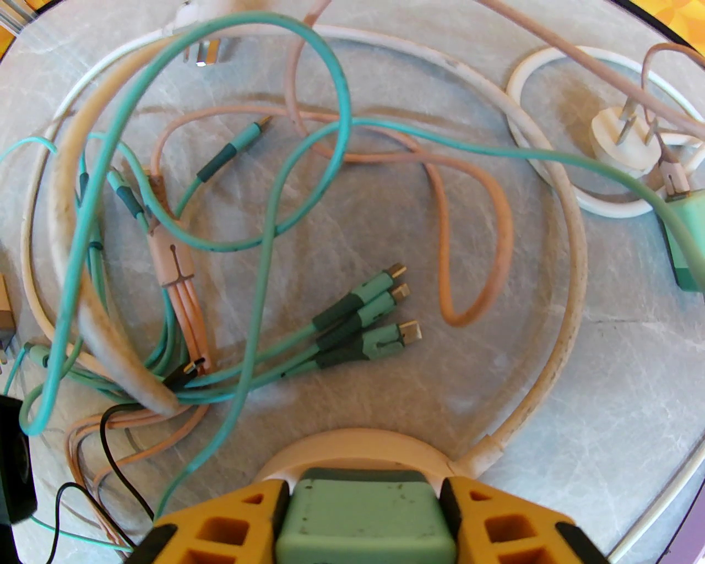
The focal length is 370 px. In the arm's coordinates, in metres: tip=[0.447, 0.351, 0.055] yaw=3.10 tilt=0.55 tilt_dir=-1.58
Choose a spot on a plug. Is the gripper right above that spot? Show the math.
Plug: at (623, 140)
Where the gripper would land: (362, 486)
Offset right in the image ≈ 0.107 m
Offset up in the image ≈ 0.115 m
Image right, in the arm's axes = (cos(yaw), sin(yaw)) = (cos(3.10), sin(3.10)) = (-0.999, 0.042)
Image up, in the arm's axes = (-sin(yaw), cos(yaw)) = (-0.042, -0.999)
Move = offset right · image right + offset up · image up = 0.107 · (-0.999, 0.042) + 0.115 · (-0.042, -0.999) = (-0.112, -0.110) m
New position = tip + move = (0.447, 0.351) + (-0.112, -0.110) = (0.335, 0.241) m
Distance to move = √((-0.112)² + (-0.110)²) = 0.157 m
Lined up (within 0.02 m)? 0.157 ≥ 0.02, so no
